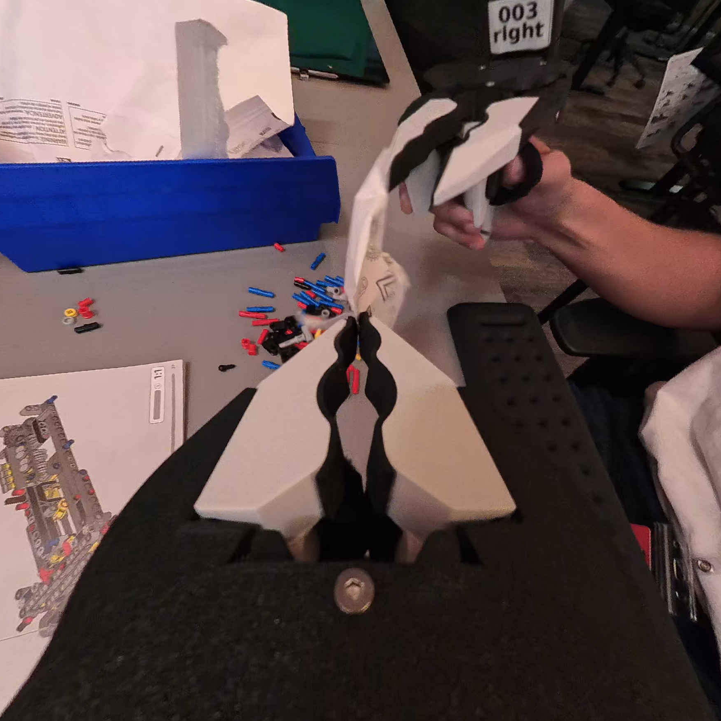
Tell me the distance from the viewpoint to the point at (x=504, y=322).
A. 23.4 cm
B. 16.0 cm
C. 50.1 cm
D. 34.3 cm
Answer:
D
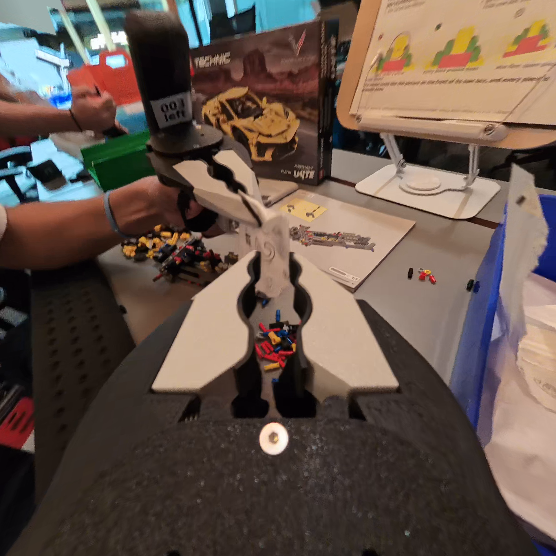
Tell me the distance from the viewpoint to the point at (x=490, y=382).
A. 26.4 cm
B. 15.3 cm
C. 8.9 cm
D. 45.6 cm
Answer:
B
